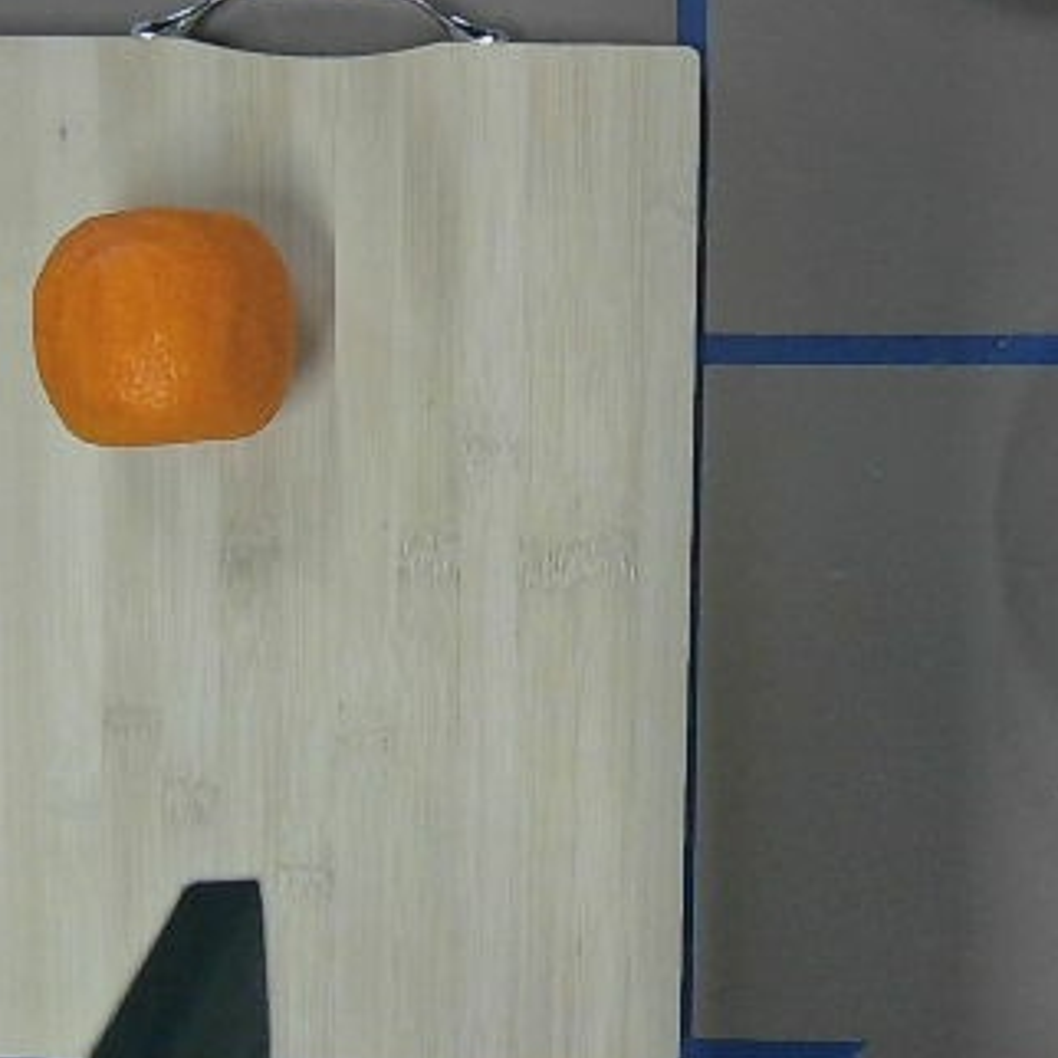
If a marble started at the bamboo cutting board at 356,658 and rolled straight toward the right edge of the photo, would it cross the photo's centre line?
yes
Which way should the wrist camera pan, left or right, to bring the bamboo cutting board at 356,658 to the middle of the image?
left
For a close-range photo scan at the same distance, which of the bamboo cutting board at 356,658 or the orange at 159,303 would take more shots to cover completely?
the bamboo cutting board
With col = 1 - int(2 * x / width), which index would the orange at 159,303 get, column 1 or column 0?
column 1
